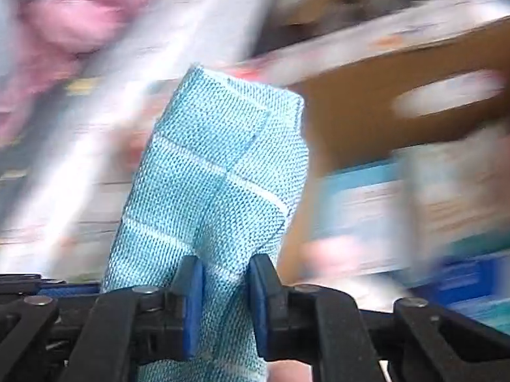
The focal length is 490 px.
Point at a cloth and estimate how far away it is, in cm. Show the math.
Location: (215, 186)
Opposite edges: (120, 223), (277, 252)
Span in pixels = sqrt((277 - 120)^2 + (252 - 223)^2) = 160 px
Physical span ≈ 4.9 cm
Distance from the camera = focal length * physical span / span in pixels = 490 * 4.9 / 160 = 15.0 cm
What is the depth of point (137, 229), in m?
0.146
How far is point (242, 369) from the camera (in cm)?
12.9
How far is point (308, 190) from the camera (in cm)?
44.3
